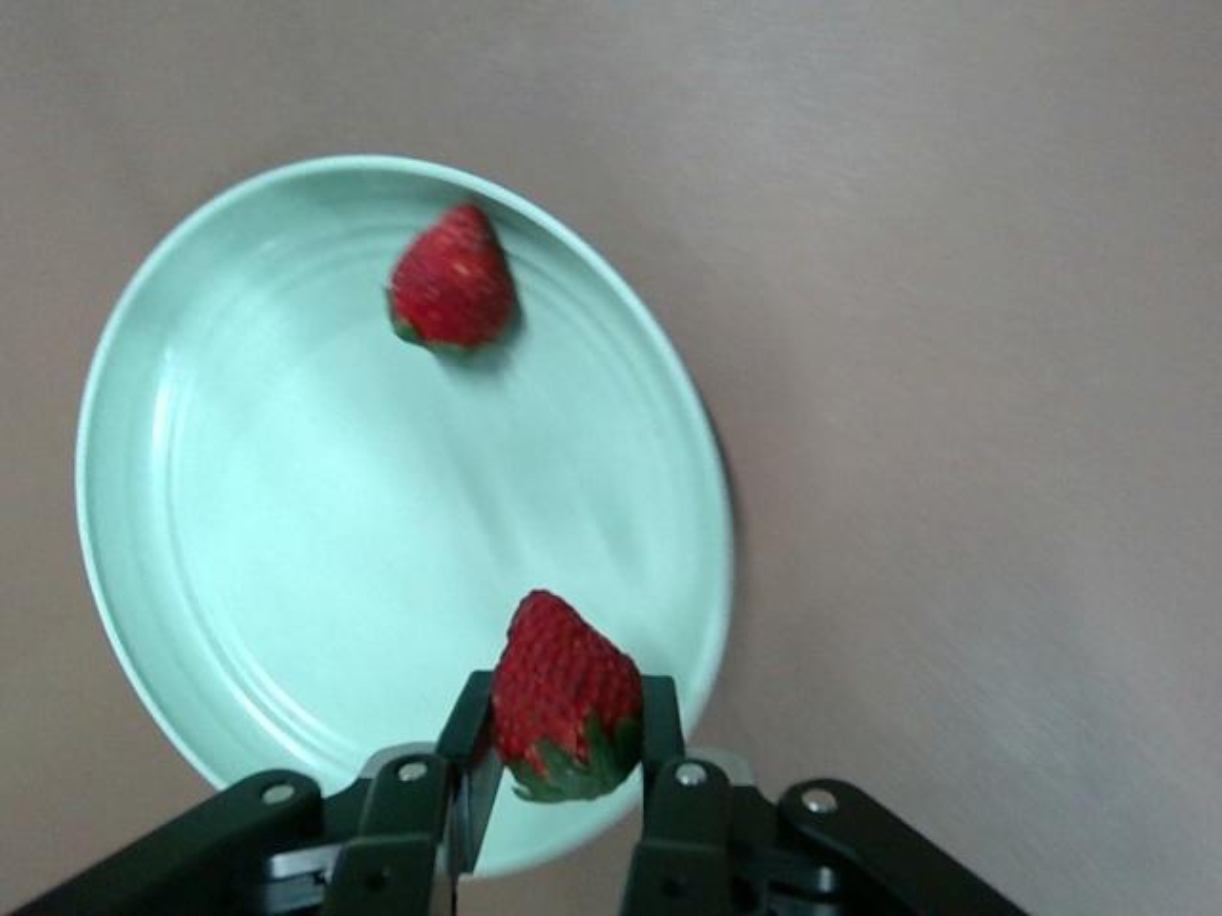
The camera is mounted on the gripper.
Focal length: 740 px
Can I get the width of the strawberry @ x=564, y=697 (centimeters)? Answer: 2.9 centimeters
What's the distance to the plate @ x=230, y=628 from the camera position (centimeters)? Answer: 24.0 centimeters
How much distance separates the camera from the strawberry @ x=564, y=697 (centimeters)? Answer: 13.6 centimeters
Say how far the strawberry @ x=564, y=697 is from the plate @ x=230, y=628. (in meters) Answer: 0.157 meters
